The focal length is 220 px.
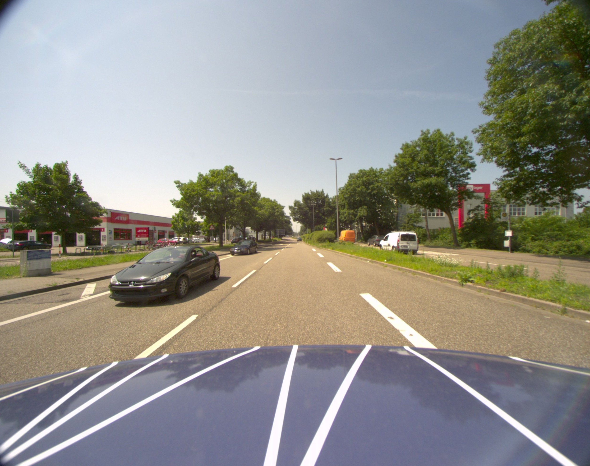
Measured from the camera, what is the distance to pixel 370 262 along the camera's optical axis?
37.9 ft

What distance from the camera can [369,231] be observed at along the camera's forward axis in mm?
54278

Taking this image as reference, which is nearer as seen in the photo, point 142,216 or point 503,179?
point 503,179

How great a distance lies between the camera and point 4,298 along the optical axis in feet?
21.2

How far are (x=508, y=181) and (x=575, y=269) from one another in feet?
26.2

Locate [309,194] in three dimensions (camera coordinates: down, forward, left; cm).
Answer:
(-1128, 6392, -418)

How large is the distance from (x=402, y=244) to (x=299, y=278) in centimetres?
1069

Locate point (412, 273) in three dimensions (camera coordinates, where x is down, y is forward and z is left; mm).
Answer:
(1534, 8043, -4423)

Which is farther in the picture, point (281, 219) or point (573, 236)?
point (281, 219)

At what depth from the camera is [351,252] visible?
1676cm

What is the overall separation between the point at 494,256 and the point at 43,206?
37595 mm

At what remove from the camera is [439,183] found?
21.7 m

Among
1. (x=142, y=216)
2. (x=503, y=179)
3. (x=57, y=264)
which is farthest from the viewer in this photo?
(x=142, y=216)

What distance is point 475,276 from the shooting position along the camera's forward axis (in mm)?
6728

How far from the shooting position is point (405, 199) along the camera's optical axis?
25.8 meters

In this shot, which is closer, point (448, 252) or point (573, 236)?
point (448, 252)

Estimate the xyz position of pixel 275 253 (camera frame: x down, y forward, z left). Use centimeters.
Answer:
(203, 2131, 193)

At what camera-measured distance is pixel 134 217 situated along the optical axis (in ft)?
153

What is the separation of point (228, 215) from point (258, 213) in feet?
21.8

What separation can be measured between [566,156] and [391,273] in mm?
14168

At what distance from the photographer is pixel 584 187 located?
15297mm

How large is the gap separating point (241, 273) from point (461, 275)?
28.5ft

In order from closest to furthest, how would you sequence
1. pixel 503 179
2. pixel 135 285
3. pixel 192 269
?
pixel 135 285, pixel 192 269, pixel 503 179
